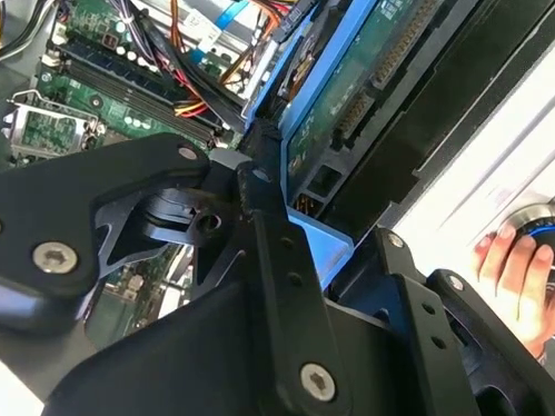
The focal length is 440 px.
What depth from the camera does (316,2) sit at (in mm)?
172

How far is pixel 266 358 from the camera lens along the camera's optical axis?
0.214 feet

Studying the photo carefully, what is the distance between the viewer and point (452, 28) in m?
0.100

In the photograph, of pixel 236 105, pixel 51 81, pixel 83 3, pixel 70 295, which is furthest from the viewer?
pixel 51 81

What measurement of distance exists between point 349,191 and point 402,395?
0.060 meters

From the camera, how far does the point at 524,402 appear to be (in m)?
0.090

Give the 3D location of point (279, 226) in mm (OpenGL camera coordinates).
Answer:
(0, -4, -95)

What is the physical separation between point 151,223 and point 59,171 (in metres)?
0.027

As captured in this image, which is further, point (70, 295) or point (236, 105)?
point (236, 105)

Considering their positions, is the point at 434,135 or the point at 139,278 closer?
the point at 434,135

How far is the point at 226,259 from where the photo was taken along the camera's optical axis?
10.1 cm

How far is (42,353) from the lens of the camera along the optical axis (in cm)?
6.2

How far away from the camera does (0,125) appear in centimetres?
35.1

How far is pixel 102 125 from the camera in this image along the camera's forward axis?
38.1 cm

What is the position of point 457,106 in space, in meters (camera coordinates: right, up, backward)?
(0.045, 0.025, -0.109)

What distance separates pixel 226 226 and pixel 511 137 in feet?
1.240

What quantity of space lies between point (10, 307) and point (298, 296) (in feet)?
0.144

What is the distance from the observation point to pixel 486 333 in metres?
0.104

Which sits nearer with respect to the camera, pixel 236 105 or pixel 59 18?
pixel 236 105

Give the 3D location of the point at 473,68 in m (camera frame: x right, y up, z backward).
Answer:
(0.047, 0.033, -0.104)

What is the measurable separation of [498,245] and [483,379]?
37.5cm

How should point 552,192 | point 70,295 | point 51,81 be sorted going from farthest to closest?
point 552,192 > point 51,81 > point 70,295

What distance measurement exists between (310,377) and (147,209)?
0.189ft
